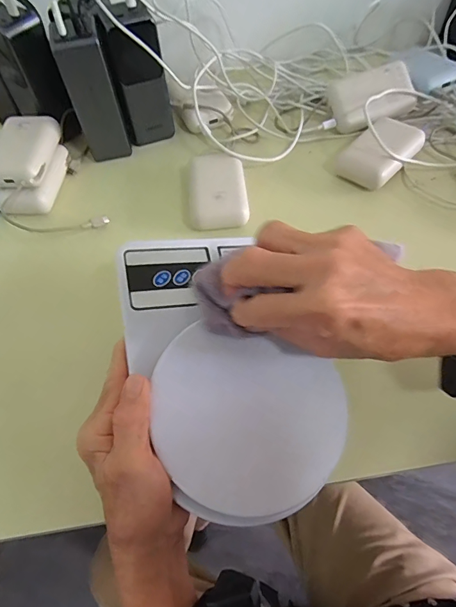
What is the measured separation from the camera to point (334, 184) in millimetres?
478

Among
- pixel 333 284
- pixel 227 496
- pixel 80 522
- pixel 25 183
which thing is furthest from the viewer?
pixel 25 183

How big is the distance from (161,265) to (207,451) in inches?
5.86

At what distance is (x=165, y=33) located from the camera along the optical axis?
552 mm

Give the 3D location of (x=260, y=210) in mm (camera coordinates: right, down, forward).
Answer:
(39, -104, 470)

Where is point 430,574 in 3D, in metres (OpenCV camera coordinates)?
(0.239, 0.321, 0.420)

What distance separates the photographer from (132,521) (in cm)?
22.3

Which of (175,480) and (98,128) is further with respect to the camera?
(98,128)

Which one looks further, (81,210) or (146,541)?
(81,210)

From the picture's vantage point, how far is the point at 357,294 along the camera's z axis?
8.69 inches

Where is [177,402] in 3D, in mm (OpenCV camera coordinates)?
(-34, 68, 256)

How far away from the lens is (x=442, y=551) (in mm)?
847

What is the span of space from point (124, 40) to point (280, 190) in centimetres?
22.4

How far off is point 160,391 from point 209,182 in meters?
0.270

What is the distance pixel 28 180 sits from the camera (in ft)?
1.477

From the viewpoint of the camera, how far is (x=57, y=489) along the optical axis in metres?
0.294

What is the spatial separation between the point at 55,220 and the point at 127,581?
385mm

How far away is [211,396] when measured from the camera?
0.263 metres

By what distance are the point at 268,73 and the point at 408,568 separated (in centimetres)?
65.8

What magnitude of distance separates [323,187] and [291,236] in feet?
0.846

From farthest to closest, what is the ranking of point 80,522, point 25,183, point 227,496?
point 25,183 > point 80,522 > point 227,496

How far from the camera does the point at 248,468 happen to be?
24.9cm

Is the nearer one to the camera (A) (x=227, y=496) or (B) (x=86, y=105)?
(A) (x=227, y=496)
